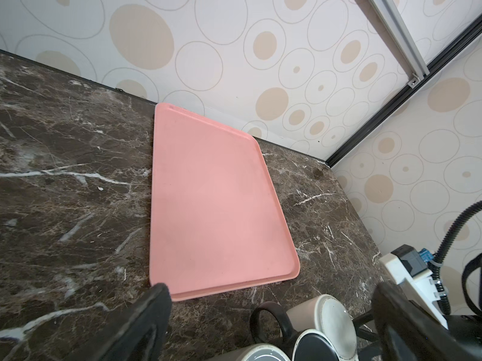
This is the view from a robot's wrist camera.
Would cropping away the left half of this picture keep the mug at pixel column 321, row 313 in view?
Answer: yes
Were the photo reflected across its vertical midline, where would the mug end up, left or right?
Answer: left
